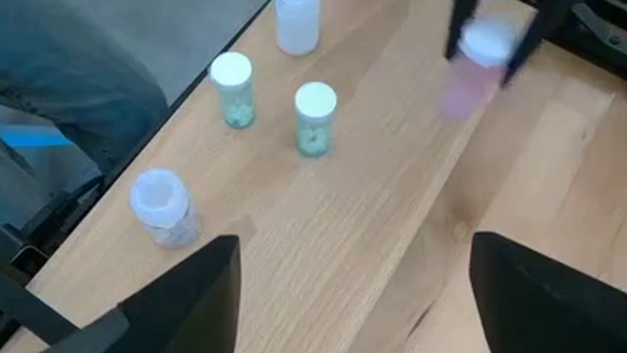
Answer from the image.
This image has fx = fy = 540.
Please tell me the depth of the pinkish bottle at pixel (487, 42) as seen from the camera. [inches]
It's 10.0 inches away.
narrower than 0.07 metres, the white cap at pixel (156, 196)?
yep
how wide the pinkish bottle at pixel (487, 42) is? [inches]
I'd put it at 1.0 inches.
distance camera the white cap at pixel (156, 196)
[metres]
It's about 0.309 metres away.
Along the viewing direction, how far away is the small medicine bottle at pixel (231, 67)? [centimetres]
Somewhere near 34.7 centimetres.
